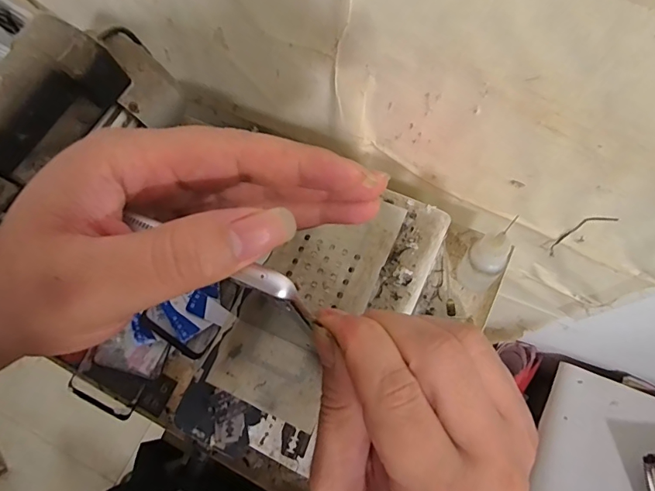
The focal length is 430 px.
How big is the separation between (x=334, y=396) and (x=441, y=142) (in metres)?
0.338

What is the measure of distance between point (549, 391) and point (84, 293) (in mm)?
929

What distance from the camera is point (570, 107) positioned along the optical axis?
1.072 feet

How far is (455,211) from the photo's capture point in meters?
0.524

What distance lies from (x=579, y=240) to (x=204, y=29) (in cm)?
46.6

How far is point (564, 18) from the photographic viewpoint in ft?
0.895

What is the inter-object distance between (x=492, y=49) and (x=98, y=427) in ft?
4.978

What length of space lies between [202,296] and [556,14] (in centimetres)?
36.4

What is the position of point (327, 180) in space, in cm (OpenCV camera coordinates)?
(0.0, -2.5, 16.5)

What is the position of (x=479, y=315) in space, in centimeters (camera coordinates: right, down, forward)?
(14.7, 6.8, 41.1)

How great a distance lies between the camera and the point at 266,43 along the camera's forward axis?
44.3cm

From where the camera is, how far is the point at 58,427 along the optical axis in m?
1.377

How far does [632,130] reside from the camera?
31.6 centimetres

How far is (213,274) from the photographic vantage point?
0.439ft

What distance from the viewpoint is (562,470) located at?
2.513 ft

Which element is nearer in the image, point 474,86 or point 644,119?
point 644,119

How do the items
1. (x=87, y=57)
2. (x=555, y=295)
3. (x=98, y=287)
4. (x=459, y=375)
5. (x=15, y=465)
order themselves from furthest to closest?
(x=15, y=465) → (x=555, y=295) → (x=87, y=57) → (x=459, y=375) → (x=98, y=287)

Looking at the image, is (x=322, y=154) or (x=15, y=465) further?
(x=15, y=465)

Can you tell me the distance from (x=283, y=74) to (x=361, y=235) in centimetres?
24.8

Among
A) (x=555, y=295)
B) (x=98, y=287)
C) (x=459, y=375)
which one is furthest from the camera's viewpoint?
(x=555, y=295)

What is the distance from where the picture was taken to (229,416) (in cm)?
33.1

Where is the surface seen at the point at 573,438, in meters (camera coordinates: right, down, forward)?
(0.453, 0.355, 0.772)

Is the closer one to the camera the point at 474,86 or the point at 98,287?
the point at 98,287
